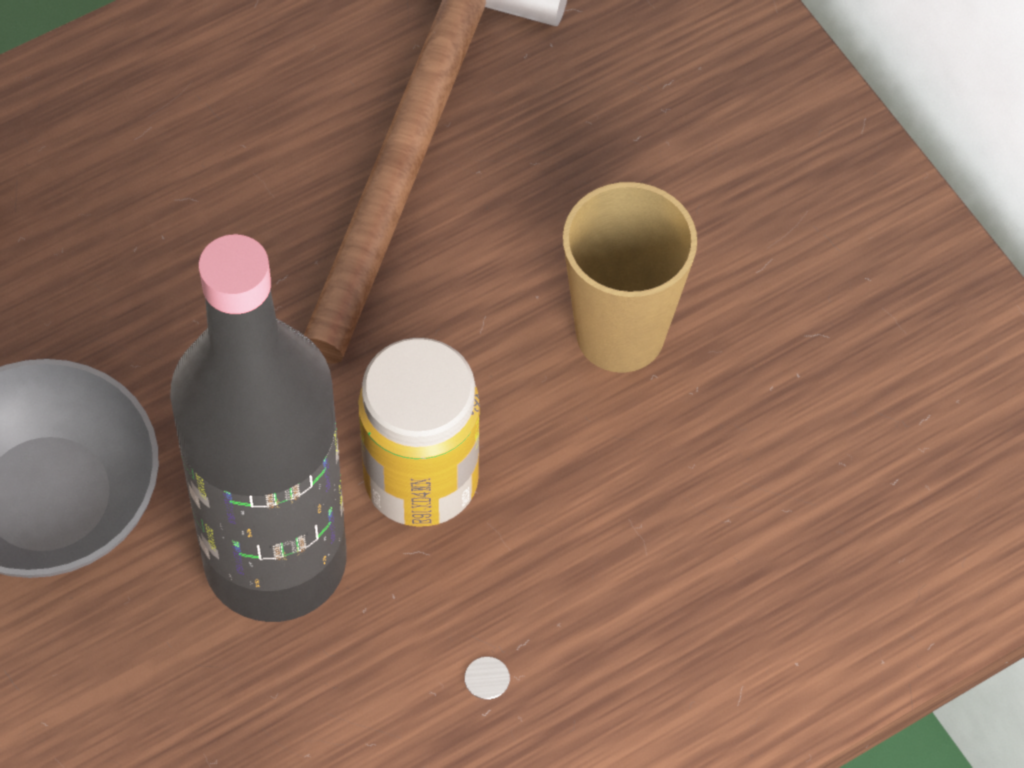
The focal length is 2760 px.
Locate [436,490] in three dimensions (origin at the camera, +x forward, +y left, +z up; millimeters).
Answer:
(1430, 39, -55)

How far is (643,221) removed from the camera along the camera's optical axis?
1.48m

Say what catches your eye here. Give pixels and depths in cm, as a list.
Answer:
- bottle (259, 445): 127.5 cm
- cup (627, 258): 150.7 cm

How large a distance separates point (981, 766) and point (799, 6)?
698 mm

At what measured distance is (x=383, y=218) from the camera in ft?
5.04

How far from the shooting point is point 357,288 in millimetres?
1514

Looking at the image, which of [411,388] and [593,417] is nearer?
[411,388]

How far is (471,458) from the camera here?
1.43 metres

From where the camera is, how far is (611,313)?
1447 mm

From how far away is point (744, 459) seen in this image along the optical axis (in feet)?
4.90

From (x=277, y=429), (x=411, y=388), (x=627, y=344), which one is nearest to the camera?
(x=277, y=429)

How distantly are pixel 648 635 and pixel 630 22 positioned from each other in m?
0.39

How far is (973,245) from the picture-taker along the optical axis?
1.56 meters

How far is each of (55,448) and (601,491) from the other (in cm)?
29.4

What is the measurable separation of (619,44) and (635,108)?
0.05 metres

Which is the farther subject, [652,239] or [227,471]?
[652,239]

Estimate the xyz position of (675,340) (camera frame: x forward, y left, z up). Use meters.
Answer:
(1.528, -0.090, 0.024)

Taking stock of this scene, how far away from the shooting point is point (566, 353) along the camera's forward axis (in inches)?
59.97
